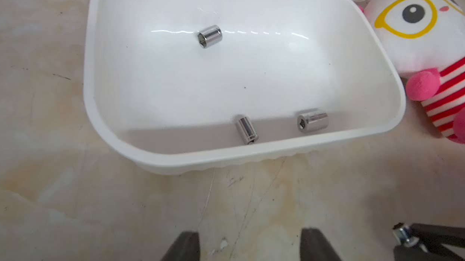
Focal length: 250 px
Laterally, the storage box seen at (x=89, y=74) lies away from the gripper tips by 9.4 centimetres to the left.
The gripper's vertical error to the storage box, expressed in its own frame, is 3.4 centimetres up.
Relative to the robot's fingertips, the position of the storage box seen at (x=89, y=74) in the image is higher.
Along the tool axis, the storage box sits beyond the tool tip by 7.7 centimetres.
